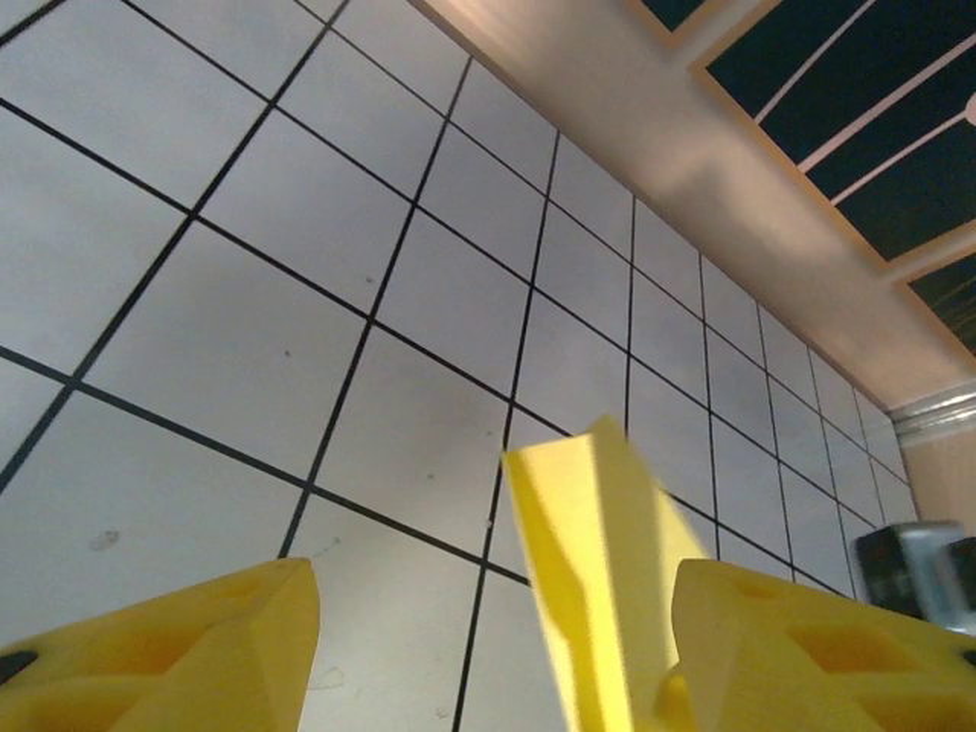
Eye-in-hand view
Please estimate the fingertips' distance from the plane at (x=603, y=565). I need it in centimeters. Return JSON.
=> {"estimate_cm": 11.2}
